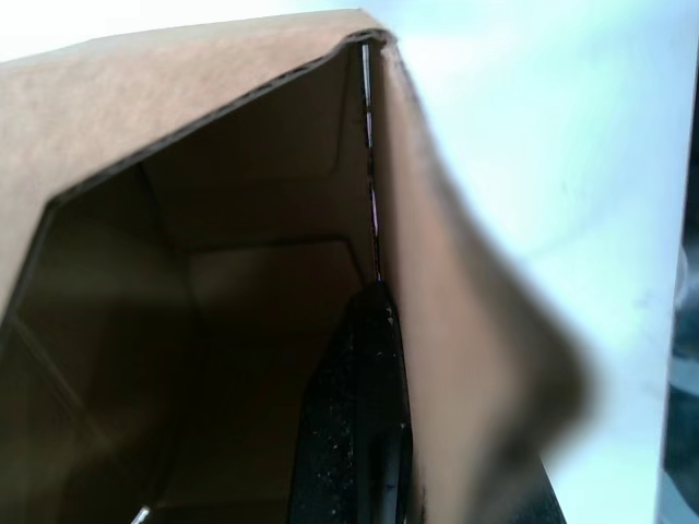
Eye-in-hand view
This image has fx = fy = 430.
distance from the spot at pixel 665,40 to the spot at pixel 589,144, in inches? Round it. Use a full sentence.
The distance of the spot at pixel 665,40 from the spot at pixel 589,144 is about 2 in.

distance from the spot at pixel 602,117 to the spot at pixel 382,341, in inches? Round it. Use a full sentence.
The distance of the spot at pixel 602,117 from the spot at pixel 382,341 is about 8 in.

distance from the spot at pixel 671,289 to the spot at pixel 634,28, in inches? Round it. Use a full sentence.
The distance of the spot at pixel 671,289 from the spot at pixel 634,28 is about 5 in.

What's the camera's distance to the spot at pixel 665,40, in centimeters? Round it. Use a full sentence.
The spot at pixel 665,40 lies at roughly 20 cm from the camera.

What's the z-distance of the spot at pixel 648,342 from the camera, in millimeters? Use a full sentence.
From the lens, the spot at pixel 648,342 is about 232 mm away.

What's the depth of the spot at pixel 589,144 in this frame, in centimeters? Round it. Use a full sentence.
The spot at pixel 589,144 lies at roughly 21 cm from the camera.

